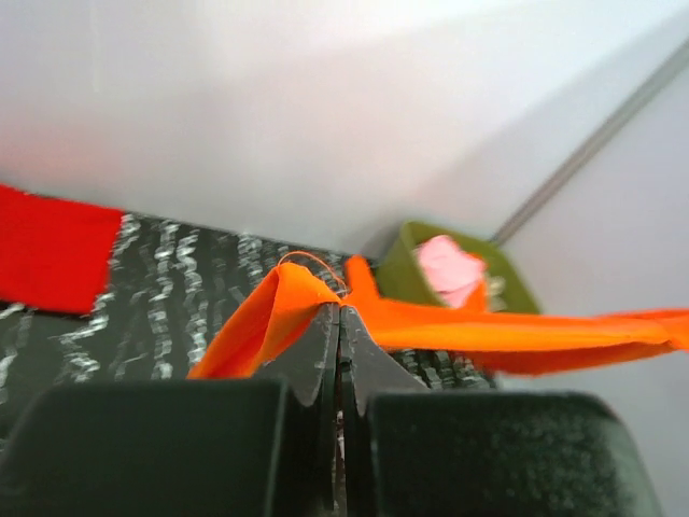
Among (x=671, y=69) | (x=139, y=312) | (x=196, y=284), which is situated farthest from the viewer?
(x=671, y=69)

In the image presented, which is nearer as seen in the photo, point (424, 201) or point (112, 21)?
point (112, 21)

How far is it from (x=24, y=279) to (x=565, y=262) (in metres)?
1.056

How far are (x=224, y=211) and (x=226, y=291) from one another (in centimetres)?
17.7

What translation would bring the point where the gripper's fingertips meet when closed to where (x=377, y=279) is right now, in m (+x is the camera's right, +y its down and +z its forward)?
(0.077, 0.022, 0.861)

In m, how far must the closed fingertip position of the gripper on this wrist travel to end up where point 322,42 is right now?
0.617

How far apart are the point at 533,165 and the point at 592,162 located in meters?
0.131

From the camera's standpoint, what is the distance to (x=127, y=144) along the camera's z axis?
2.304 feet

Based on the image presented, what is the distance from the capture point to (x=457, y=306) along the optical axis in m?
0.931

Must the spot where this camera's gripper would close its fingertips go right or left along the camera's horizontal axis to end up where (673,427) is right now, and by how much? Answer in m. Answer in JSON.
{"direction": "right", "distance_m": 0.027}

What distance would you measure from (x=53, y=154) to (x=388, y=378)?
0.800 m

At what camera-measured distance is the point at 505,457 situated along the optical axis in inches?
1.19

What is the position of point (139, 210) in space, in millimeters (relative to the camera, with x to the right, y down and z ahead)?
(-402, -101, 812)

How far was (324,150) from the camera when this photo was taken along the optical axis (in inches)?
31.77

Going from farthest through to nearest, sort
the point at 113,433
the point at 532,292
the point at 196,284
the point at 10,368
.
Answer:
the point at 532,292
the point at 196,284
the point at 10,368
the point at 113,433

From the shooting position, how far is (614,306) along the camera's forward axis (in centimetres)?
87.9

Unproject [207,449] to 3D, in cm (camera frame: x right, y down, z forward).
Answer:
(-1.1, 1.5, 3.4)

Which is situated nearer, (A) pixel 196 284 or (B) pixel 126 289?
(B) pixel 126 289

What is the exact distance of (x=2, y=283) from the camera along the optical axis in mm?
579

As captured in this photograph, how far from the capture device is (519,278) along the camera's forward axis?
1.078 m

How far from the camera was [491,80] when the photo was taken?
77.5 cm

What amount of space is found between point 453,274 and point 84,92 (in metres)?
0.766

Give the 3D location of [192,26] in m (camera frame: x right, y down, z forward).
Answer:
(-0.218, -0.335, 0.589)

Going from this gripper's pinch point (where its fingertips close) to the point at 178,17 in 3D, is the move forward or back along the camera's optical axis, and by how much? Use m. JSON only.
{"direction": "forward", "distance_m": 0.427}

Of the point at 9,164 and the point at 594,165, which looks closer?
the point at 9,164

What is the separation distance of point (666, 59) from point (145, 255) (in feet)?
3.544

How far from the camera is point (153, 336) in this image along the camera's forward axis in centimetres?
66.0
